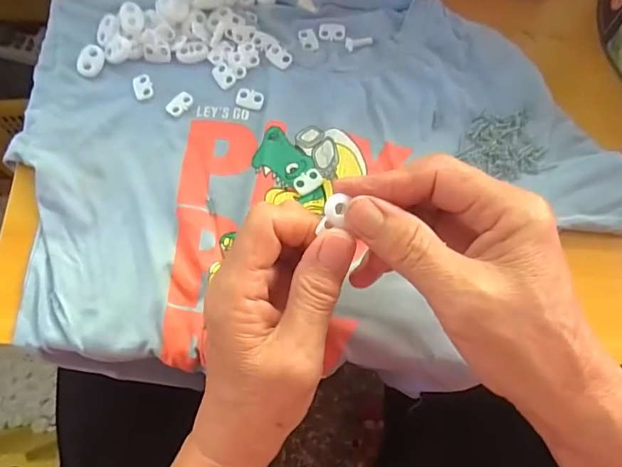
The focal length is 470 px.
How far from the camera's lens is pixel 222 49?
0.33m

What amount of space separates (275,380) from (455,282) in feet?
0.29

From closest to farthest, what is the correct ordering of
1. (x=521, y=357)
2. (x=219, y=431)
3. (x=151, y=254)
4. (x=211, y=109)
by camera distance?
(x=521, y=357)
(x=219, y=431)
(x=151, y=254)
(x=211, y=109)

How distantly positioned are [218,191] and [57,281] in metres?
0.11

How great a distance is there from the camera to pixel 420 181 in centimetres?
20.3

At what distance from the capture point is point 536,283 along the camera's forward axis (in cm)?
18.3

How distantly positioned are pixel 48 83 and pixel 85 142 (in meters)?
0.05

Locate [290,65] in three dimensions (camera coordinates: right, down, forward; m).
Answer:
(-0.014, -0.118, 0.329)

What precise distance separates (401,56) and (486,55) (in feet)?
0.19

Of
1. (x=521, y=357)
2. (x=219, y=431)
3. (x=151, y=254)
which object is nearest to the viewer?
(x=521, y=357)

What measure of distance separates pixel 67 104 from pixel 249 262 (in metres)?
0.20

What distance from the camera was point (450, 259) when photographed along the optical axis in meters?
0.19

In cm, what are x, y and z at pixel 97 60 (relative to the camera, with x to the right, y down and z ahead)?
(-14.7, -11.9, 32.3)

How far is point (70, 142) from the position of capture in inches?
12.06

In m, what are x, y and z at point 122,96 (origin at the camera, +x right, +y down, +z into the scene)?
(-0.129, -0.094, 0.321)

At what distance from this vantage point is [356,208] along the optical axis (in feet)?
0.68

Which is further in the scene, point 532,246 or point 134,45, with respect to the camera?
point 134,45

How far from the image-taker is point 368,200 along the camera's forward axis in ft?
0.68

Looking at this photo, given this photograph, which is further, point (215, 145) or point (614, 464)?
point (215, 145)

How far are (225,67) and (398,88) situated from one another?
0.395 ft

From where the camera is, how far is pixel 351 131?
314mm

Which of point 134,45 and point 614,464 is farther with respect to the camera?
point 134,45

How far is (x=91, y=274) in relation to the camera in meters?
0.28
